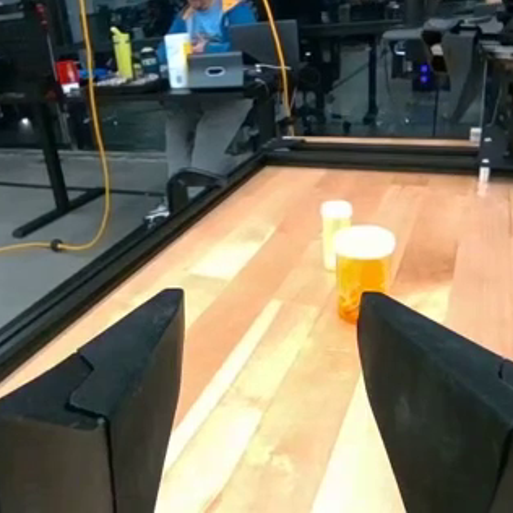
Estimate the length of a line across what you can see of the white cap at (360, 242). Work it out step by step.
Real size: about 4.3 cm
Opposite edges: (335, 242), (395, 242)
Size in pixels = 395 - 335 = 60 px
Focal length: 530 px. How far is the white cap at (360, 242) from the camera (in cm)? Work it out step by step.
Depth = focal length * real size / size in pixels = 530 * 4.3 / 60 = 38.0 cm
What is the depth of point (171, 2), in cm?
269.8
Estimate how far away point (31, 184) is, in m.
3.840
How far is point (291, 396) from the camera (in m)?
0.337
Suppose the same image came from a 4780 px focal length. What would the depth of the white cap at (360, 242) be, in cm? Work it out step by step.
Depth = focal length * real size / size in pixels = 4780 * 4.3 / 60 = 342.6 cm
